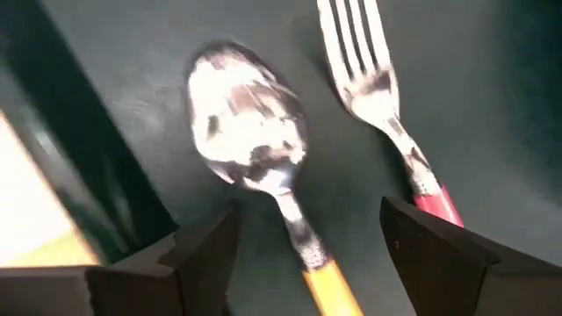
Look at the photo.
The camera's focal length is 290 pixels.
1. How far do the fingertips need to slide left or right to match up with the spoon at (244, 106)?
26 mm left
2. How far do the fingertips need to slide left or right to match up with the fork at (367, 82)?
25 mm right
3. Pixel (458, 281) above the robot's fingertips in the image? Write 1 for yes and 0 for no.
0
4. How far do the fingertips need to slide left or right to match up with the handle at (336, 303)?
12 mm right
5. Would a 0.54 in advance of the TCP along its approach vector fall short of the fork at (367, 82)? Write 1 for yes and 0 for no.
1
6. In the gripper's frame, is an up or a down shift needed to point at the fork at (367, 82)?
up
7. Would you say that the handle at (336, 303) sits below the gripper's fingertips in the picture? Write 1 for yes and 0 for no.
1
